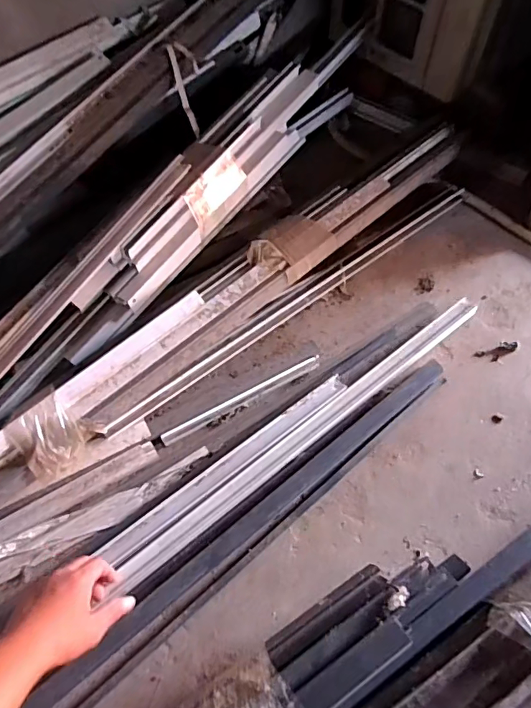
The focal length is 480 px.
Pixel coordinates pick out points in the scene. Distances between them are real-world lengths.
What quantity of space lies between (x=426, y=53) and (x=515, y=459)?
0.728 metres

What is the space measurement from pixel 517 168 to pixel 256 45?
0.556 meters

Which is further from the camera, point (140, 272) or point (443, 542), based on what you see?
point (140, 272)

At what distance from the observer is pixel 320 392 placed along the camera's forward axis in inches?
28.02

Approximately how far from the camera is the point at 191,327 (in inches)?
26.94

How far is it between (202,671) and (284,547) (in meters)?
0.177

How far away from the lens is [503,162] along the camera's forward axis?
1005 mm

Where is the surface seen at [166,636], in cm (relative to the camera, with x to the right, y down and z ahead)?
(-12.2, 34.7, 55.2)

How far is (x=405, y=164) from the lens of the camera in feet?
2.861

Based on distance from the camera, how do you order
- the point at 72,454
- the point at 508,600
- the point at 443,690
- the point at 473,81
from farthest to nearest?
the point at 473,81, the point at 72,454, the point at 508,600, the point at 443,690

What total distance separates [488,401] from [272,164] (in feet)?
1.660

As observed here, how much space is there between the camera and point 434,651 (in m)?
0.495

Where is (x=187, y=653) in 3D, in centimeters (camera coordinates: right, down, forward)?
(-9.6, 36.5, 54.8)

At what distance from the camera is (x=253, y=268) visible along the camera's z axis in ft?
2.423

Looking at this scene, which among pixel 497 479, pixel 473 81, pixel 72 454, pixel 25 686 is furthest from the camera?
pixel 473 81

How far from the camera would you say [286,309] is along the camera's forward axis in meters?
0.775

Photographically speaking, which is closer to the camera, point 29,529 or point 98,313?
point 29,529

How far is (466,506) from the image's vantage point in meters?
0.651

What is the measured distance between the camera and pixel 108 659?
53.4 centimetres

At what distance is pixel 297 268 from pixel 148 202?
24.0 centimetres

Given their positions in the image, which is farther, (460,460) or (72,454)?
(460,460)

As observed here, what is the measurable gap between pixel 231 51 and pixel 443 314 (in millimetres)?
616

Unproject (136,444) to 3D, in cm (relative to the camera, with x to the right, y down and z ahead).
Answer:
(-18.4, 13.0, 65.9)
